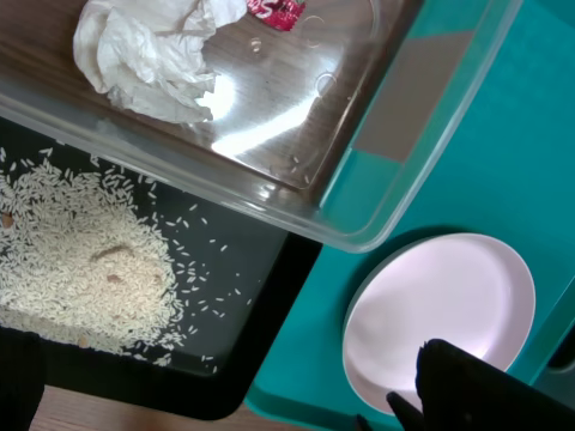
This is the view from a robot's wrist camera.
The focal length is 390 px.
- Is the red wrapper at a distance of less than 0.4 metres from the tips of the gripper fingers? Reply YES or NO.
- YES.
- I need the approach-axis distance from the fingertips to the teal tray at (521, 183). Use meters.
- About 0.249 metres.
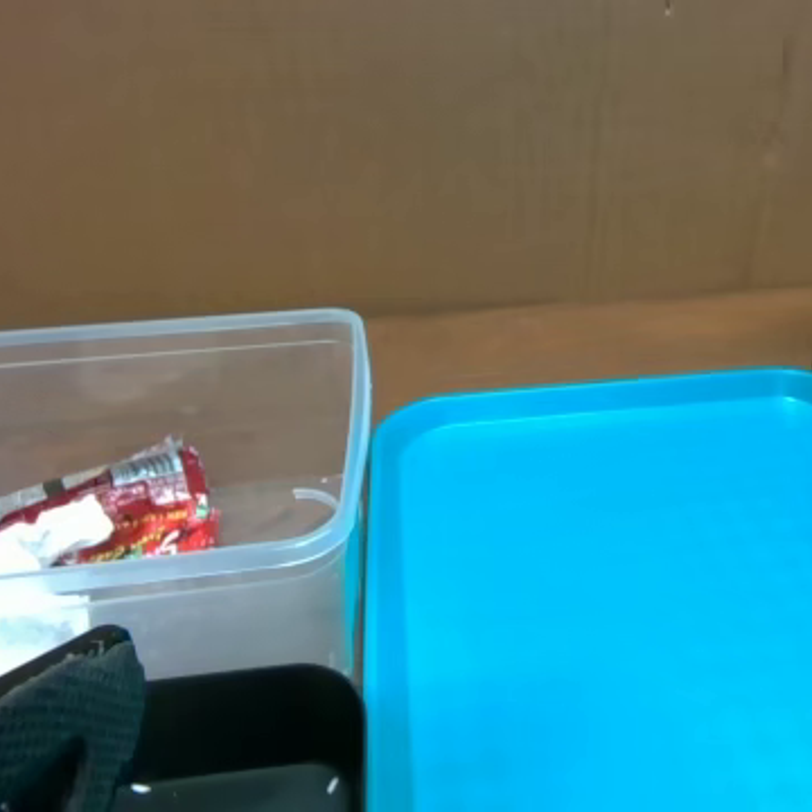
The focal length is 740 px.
- Is the red wrapper at a distance of less than 0.12 metres from the tips of the gripper fingers? Reply YES or NO.
- NO.
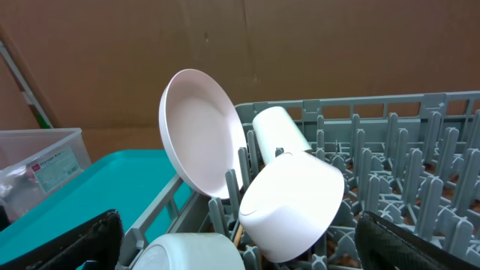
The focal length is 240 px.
- Is the white bowl at (294, 194) at a distance of less than 0.05 metres from the tips of the gripper fingers? Reply YES or NO.
- NO.
